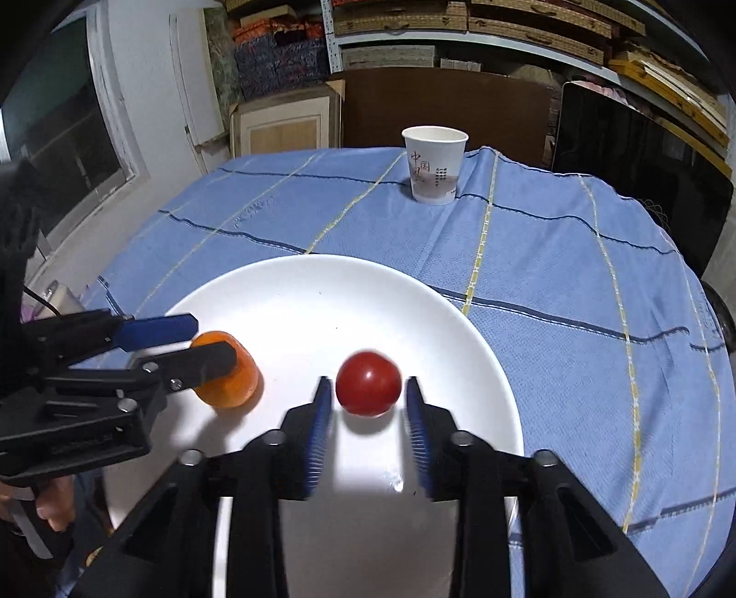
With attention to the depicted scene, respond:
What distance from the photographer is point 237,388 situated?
139 mm

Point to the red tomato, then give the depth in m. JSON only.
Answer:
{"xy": [368, 382], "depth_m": 0.116}

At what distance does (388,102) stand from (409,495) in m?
1.23

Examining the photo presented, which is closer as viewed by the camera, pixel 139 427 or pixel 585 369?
pixel 139 427

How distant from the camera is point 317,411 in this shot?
0.10 m

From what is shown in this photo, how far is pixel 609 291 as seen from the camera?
0.20 metres

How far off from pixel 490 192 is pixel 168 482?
0.40 metres

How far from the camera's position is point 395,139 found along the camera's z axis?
100.5 centimetres

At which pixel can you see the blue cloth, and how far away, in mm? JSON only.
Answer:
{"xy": [574, 276], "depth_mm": 220}

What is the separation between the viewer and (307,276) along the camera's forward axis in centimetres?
20.1

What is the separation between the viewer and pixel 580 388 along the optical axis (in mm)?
155

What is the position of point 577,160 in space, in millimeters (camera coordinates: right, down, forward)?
(765, -565, 721)

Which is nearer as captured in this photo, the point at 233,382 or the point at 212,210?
the point at 233,382

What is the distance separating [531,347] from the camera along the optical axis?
0.18 meters

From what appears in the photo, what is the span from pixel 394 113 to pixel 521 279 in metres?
1.05

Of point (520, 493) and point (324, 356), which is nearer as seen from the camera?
point (520, 493)

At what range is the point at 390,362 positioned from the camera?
0.408 ft

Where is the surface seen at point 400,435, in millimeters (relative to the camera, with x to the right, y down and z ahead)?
(17, 67, 146)

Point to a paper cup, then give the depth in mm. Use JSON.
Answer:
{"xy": [435, 163], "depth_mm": 266}

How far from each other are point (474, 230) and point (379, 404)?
22.9 cm
